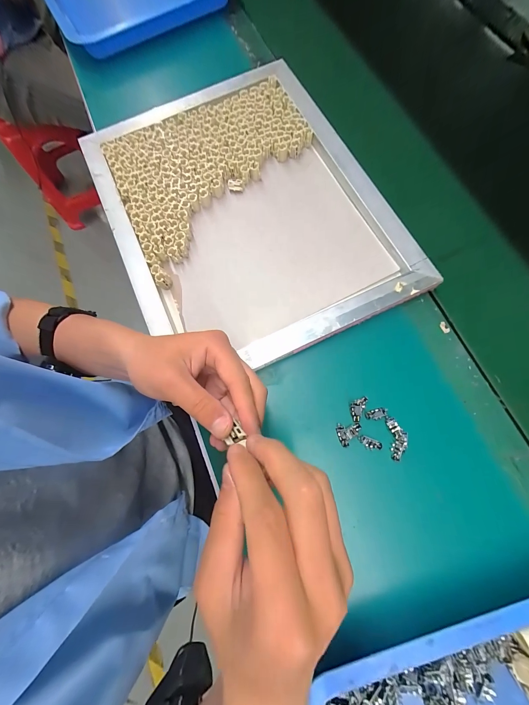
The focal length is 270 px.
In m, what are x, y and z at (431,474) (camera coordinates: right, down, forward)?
(0.198, 0.145, 0.318)

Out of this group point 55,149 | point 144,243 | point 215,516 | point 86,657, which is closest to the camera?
point 215,516

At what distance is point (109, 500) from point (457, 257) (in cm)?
52.9

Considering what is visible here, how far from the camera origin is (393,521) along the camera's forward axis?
1.047 feet

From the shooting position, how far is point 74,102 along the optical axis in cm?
82.6

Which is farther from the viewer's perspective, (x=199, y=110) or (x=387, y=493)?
(x=199, y=110)

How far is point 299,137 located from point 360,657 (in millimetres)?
623

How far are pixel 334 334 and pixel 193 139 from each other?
1.247ft

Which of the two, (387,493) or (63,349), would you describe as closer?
(63,349)

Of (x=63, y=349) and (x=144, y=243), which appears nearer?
(x=63, y=349)

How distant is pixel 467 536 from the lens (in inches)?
11.41

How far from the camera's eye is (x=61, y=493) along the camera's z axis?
9.19 inches

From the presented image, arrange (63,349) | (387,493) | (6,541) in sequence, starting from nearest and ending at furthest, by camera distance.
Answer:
1. (6,541)
2. (63,349)
3. (387,493)

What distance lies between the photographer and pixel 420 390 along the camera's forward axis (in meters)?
0.334

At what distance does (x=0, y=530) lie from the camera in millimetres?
176

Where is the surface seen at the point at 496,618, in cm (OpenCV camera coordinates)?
(20.5, 23.6, 23.6)

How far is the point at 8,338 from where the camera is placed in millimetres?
288

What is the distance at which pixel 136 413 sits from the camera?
351 mm

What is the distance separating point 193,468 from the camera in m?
0.441

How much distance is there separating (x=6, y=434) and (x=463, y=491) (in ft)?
1.407

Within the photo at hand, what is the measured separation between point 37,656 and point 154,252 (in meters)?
0.387

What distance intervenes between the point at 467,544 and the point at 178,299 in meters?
0.447

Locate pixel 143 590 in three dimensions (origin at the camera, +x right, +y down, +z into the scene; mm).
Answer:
(-133, 262, 293)
